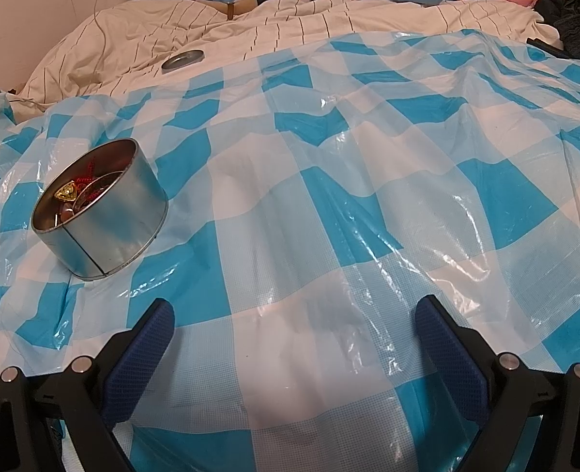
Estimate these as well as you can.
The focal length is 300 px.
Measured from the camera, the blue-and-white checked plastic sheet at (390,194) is 15 centimetres away.
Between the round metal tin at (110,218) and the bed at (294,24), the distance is 63 centimetres.
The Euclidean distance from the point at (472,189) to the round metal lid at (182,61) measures 63 centimetres.
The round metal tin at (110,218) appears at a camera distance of 15 centimetres.
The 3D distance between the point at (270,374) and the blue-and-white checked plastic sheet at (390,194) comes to 10 centimetres.
